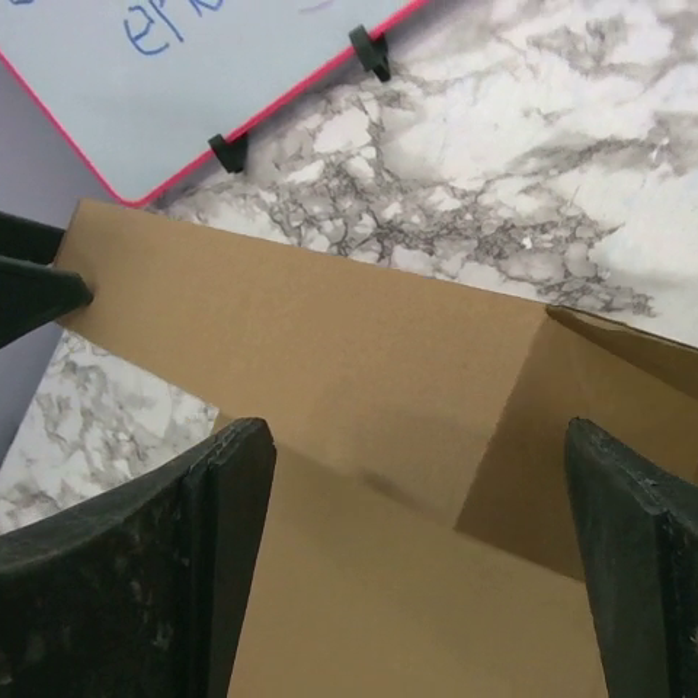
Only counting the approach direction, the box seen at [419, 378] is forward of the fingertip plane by 1.7 centimetres.
